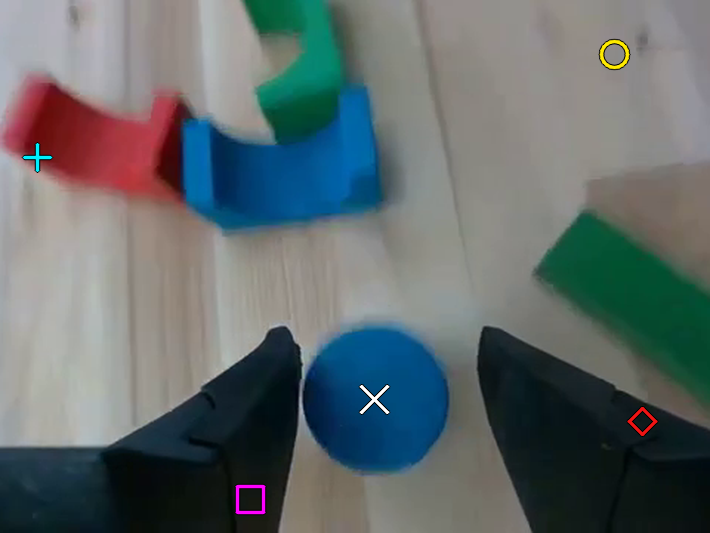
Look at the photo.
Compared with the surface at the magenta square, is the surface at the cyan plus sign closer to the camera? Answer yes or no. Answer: no
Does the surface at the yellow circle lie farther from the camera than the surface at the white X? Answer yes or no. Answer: yes
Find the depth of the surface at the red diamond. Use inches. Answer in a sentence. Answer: It's roughly 2.6 inches from the lens.
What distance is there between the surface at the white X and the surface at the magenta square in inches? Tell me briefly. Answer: About 1.3 inches, straight-line.
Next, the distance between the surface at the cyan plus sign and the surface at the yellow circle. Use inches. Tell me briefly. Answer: About 8.2 inches, straight-line.
